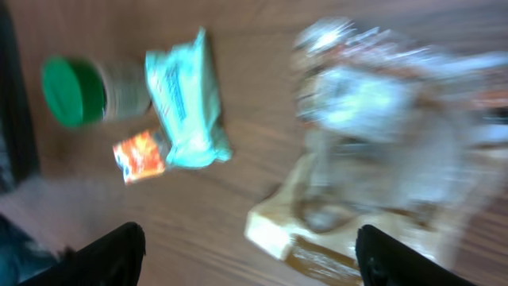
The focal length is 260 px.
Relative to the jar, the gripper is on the right.
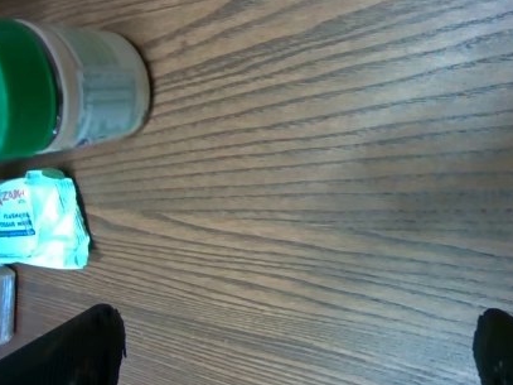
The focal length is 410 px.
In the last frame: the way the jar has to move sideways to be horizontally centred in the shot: right.
